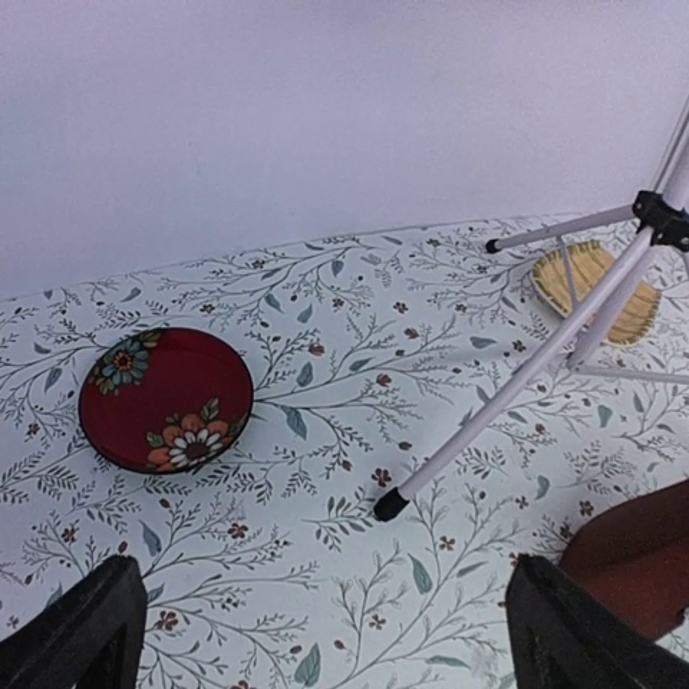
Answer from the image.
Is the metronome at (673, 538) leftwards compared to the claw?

no

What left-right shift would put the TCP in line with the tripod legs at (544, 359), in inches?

right 6.2 inches

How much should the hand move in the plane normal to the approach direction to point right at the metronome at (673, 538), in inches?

right 8.7 inches / down 5.2 inches

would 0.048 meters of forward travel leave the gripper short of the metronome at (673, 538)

yes

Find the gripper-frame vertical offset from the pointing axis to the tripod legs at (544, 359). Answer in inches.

down 2.7 inches

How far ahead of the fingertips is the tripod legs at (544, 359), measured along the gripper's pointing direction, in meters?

around 0.231 meters

